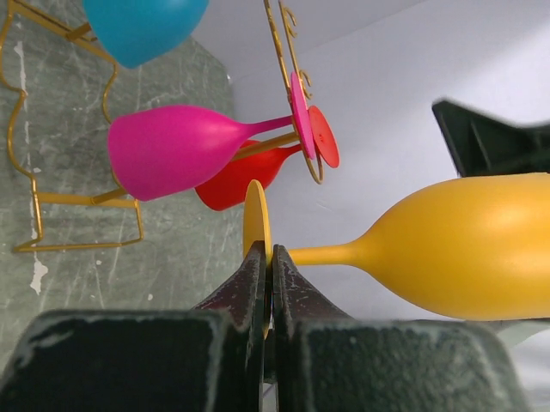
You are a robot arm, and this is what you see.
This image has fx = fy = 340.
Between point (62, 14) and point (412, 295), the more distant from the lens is point (62, 14).
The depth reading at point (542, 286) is 14.5cm.
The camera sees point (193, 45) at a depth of 86.8cm.
